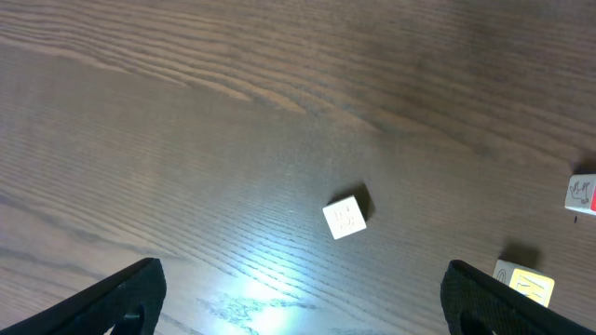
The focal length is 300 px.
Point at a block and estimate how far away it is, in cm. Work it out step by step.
Pixel: (345, 218)
Opposite edges: (328, 224), (360, 211)
Size in the image = sqrt((360 - 328)^2 + (224 - 211)^2) = 35 px
True size: about 3.0 cm
Distance = focal length * true size / size in the image = 300 * 3.0 / 35 = 25.7 cm
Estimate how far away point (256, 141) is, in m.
0.320
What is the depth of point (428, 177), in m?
0.285
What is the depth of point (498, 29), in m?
0.282
